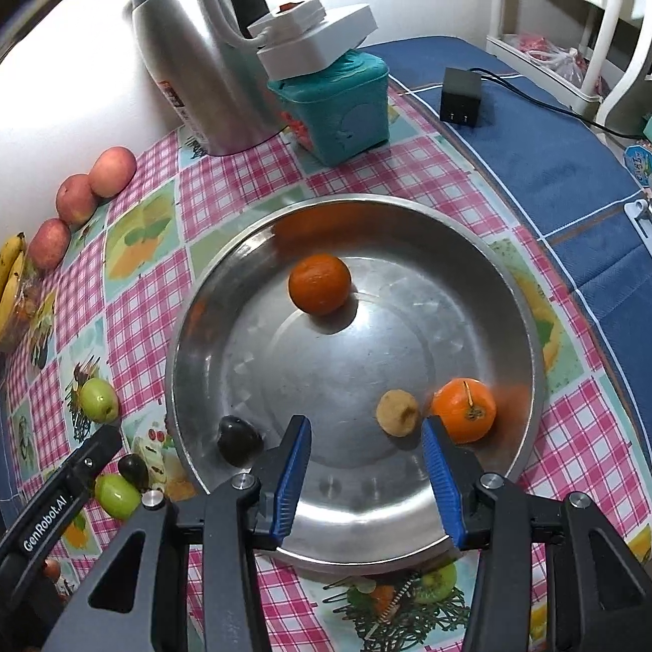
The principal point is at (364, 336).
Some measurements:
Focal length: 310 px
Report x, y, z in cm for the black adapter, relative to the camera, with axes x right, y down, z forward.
(9.1, -22.5, 21.1)
